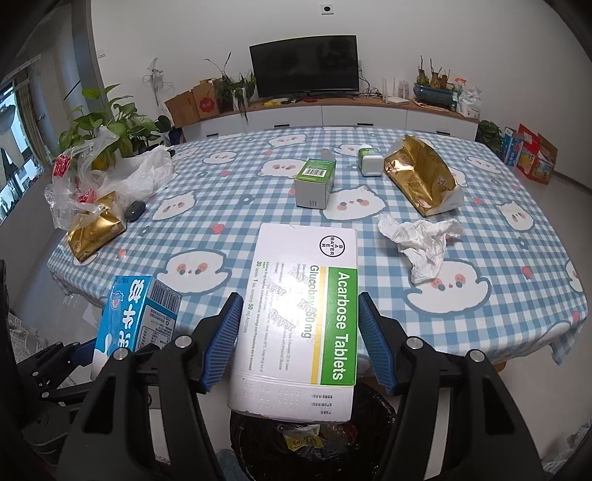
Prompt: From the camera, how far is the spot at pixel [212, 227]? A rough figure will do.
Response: 35 centimetres

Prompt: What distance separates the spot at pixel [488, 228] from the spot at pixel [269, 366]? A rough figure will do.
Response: 38 centimetres

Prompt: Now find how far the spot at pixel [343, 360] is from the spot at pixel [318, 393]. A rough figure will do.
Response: 2 centimetres

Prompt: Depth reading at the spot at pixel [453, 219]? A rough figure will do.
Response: 25 centimetres

